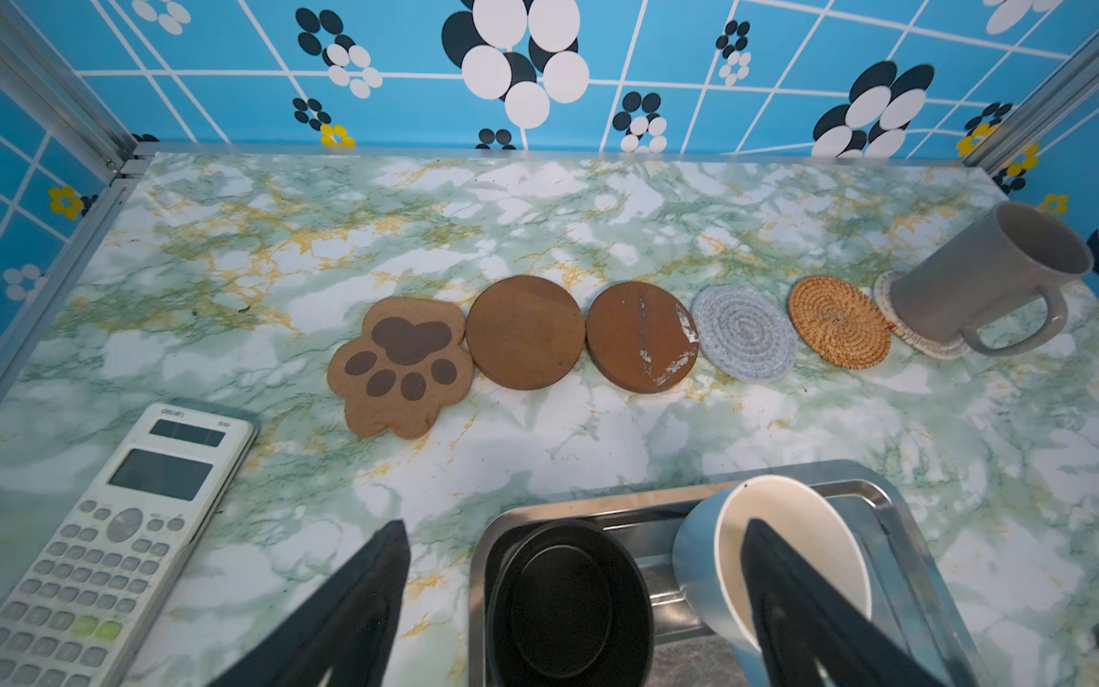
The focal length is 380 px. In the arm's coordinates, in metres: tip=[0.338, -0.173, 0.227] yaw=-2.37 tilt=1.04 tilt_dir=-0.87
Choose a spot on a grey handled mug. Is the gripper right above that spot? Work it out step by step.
Grey handled mug: pixel (1016, 253)
Spot straight below the gripper: (534, 568)
Offset right in the image ≈ 0.385 m
Offset up in the image ≈ 0.202 m
Image right, in the arm's axes = (cos(yaw), sin(yaw)) = (cos(-2.37), sin(-2.37)) = (-0.717, -0.697)
Image up, in the arm's axes = (-sin(yaw), cos(yaw)) = (0.697, -0.717)
Move = offset right × image right + offset up × image up = 0.385 × (-0.717, -0.697) + 0.202 × (0.697, -0.717) = (-0.135, -0.413) m
Target = tip + move = (0.338, -0.173) + (-0.135, -0.413) = (0.203, -0.586) m
Length of the move = √((-0.135)² + (-0.413)²) = 0.435 m
Lined up (within 0.02 m)? 0.435 ≥ 0.02, so no
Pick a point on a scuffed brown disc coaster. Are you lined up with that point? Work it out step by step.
Scuffed brown disc coaster: pixel (643, 335)
Spot straight below the gripper: (534, 568)
Offset right in the image ≈ 0.094 m
Offset up in the image ≈ 0.177 m
Image right, in the arm's axes = (cos(yaw), sin(yaw)) = (cos(-2.37), sin(-2.37)) = (-0.717, -0.697)
Image up, in the arm's axes = (-sin(yaw), cos(yaw)) = (0.697, -0.717)
Move = offset right × image right + offset up × image up = 0.094 × (-0.717, -0.697) + 0.177 × (0.697, -0.717) = (0.056, -0.192) m
Target = tip + move = (0.338, -0.173) + (0.056, -0.192) = (0.394, -0.365) m
Length of the move = √(0.056² + (-0.192)²) = 0.200 m
Lined up (within 0.02 m)? 0.200 ≥ 0.02, so no
